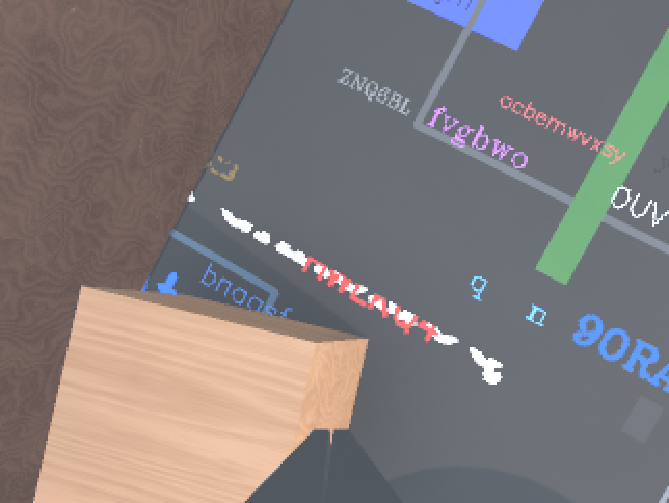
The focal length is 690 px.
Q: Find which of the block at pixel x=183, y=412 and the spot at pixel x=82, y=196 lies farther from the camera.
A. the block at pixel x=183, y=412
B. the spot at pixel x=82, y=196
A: B.
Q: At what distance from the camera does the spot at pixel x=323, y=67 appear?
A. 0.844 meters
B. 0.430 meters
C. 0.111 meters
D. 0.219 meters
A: D.
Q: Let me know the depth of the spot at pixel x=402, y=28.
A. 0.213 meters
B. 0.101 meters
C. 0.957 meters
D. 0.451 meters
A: A.
